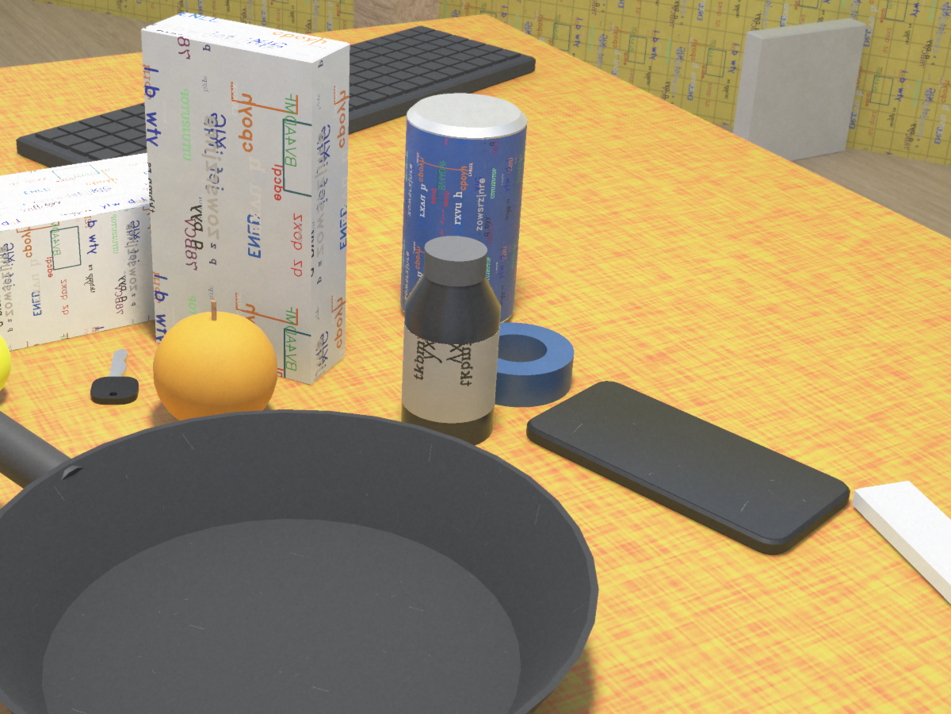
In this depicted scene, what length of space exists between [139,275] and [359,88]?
400 mm

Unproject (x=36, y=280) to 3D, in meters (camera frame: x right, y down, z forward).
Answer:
(-0.232, -0.040, 0.812)

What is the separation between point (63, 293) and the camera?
824 millimetres

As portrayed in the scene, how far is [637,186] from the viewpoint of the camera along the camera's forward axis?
3.569 ft

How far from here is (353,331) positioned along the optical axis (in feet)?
2.84

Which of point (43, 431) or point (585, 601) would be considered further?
point (43, 431)

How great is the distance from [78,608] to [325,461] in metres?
0.13

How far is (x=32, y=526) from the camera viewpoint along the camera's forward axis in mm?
619

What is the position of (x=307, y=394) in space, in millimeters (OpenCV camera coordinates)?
(-87, 20, 797)

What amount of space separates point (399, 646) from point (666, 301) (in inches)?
14.70

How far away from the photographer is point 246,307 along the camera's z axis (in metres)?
0.80

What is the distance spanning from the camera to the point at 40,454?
0.65 meters

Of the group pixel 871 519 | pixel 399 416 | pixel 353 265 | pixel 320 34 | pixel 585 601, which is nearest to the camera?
pixel 585 601

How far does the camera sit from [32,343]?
0.83m

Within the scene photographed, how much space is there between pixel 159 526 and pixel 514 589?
158mm

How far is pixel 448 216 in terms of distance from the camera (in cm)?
83.2

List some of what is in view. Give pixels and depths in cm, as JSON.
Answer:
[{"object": "can", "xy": [464, 184], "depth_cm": 82.2}, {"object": "box", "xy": [250, 182], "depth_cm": 76.8}]
